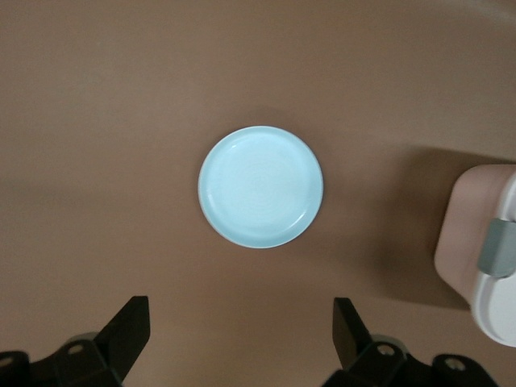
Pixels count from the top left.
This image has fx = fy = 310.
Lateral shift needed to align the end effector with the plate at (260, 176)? right: 0.010 m
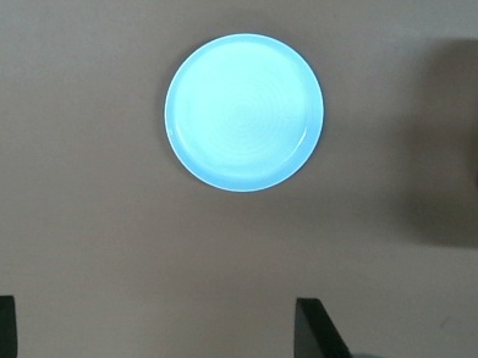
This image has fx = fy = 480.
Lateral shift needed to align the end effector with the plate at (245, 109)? right: 0.081 m
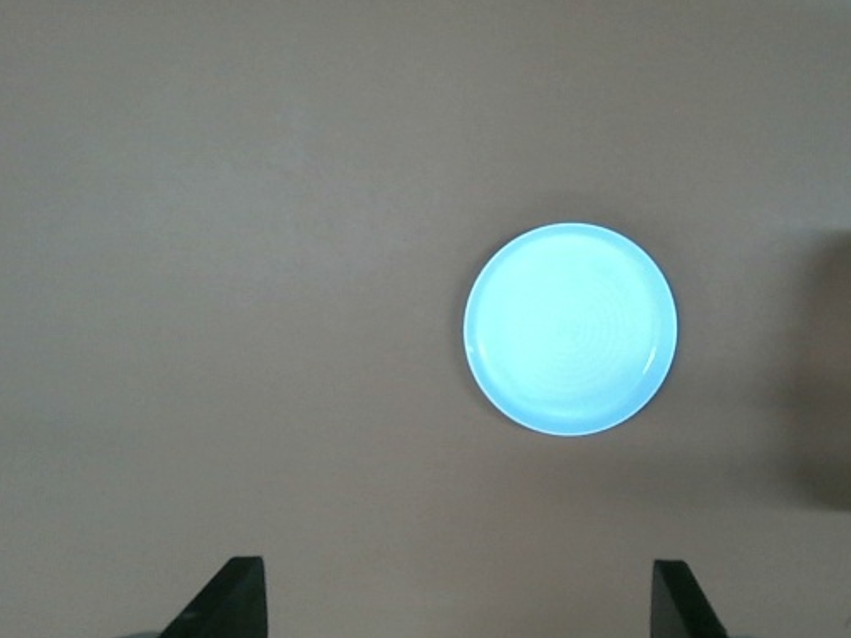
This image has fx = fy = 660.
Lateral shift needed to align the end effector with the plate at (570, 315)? right: 0.073 m
